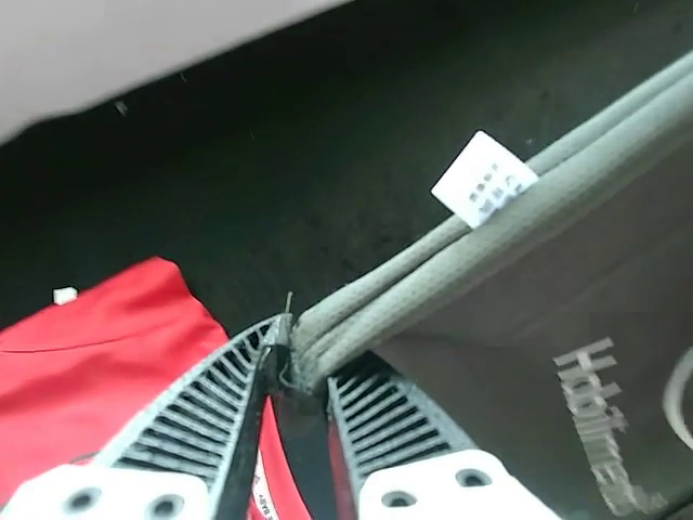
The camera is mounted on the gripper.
> Report the depth value at pixel 220,83. Measure in cm. Return JSON.
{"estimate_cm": 52.9}
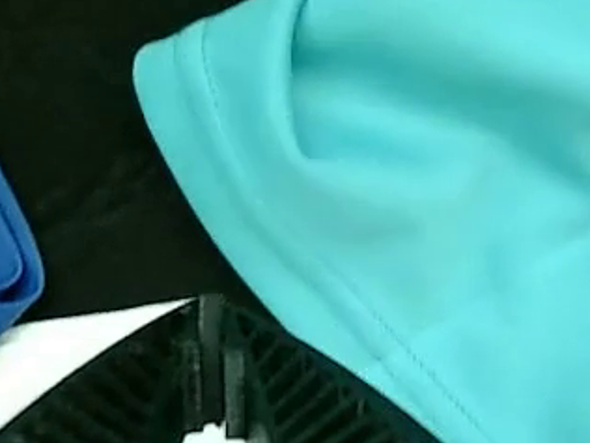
> Report the depth value at pixel 88,85. Measure in cm. Return JSON.
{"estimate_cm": 21.0}
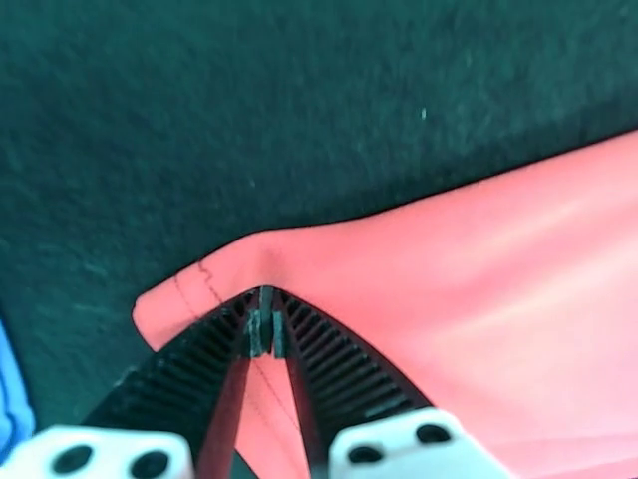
> Report the depth value at pixel 437,227. Measure in cm. Return JSON.
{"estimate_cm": 12.7}
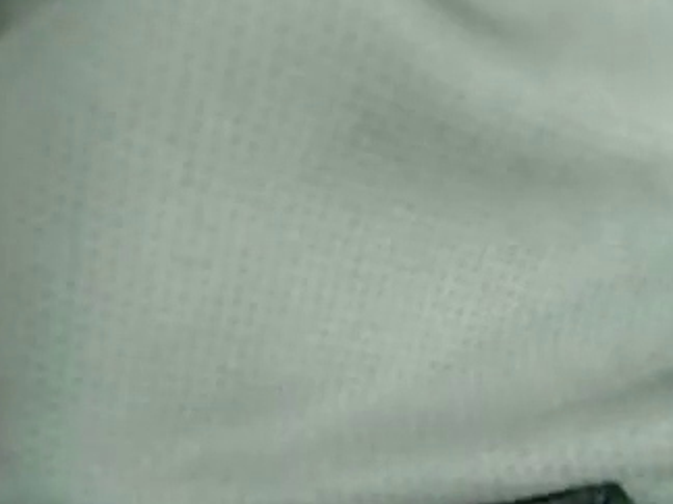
> Report the depth value at pixel 146,229. Measure in cm. Return JSON.
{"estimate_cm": 11.9}
